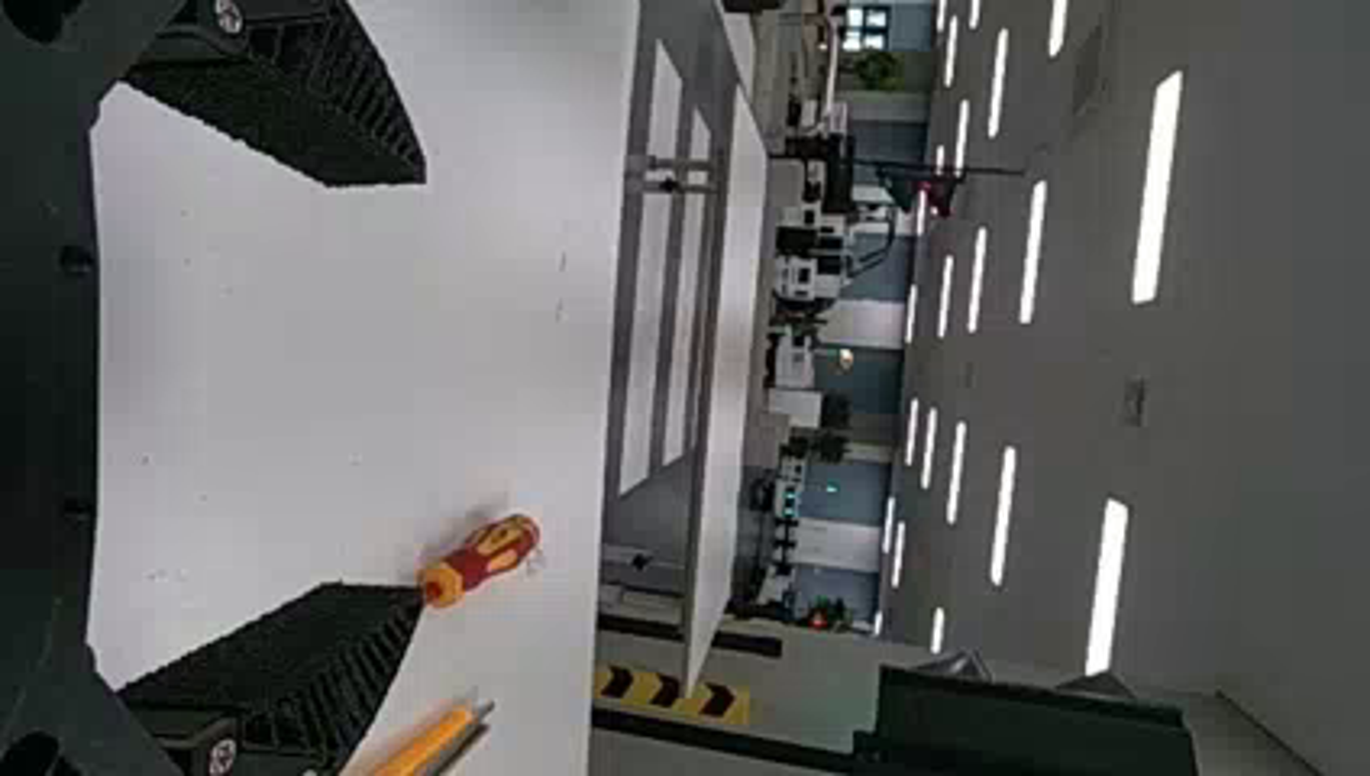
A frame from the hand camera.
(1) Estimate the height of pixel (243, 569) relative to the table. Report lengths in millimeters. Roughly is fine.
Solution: Roughly 0 mm.
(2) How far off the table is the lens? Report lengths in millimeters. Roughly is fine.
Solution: Roughly 212 mm.
